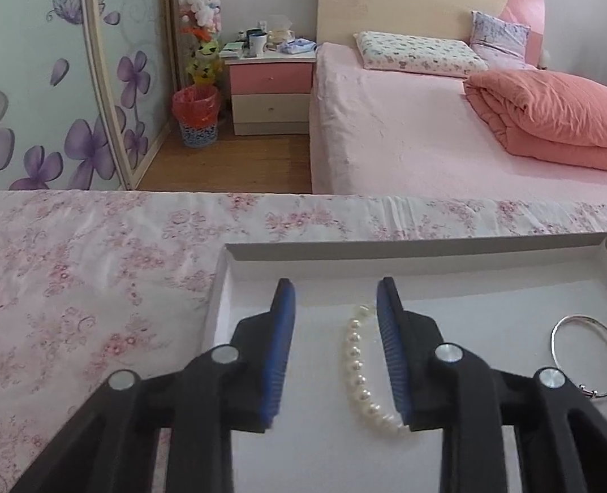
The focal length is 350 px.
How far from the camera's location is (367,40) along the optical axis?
1.502 m

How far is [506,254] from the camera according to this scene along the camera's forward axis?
0.750 feet

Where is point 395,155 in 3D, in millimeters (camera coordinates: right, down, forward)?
(259, -255, 937)

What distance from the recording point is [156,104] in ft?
5.547

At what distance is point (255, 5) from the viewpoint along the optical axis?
1623 millimetres

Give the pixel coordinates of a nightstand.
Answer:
(270,90)

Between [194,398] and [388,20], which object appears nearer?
[194,398]

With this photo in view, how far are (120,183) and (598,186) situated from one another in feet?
6.333

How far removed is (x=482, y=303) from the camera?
0.717ft

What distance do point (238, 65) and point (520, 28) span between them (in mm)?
1698

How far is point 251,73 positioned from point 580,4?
92.77 inches

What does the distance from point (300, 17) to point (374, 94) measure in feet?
2.961

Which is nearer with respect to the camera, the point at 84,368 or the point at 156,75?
the point at 84,368

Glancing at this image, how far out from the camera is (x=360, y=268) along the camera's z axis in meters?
0.228

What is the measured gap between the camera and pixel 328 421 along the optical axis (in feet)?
0.557

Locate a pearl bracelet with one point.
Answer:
(364,379)

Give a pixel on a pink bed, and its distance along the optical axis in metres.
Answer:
[423, 135], 1.018 metres

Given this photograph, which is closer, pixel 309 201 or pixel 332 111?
pixel 309 201

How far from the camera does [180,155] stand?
1725mm

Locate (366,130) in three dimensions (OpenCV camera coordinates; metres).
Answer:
(0.196, -0.361, 1.033)

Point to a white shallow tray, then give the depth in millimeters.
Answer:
(508,247), 226 millimeters
